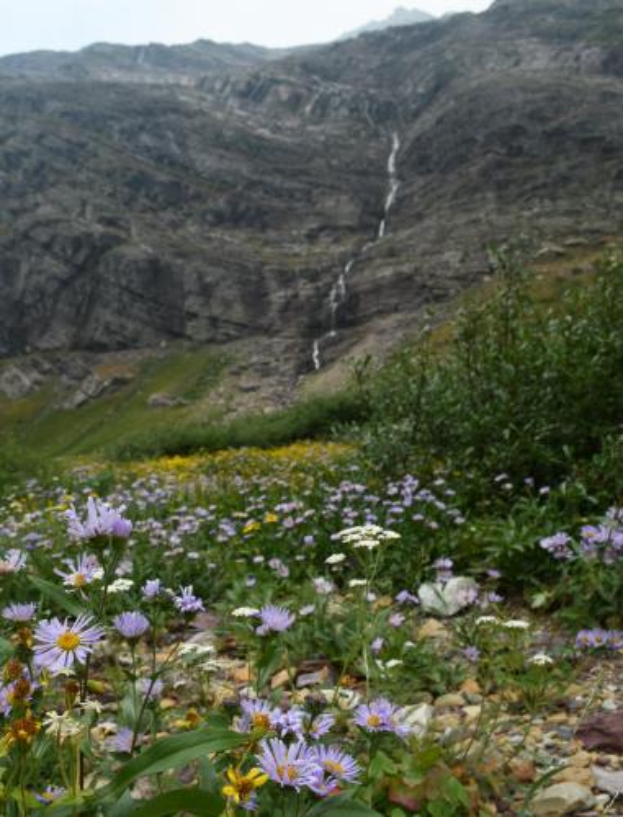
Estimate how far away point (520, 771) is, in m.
0.811
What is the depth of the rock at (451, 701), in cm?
104.9
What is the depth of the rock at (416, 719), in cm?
89.9
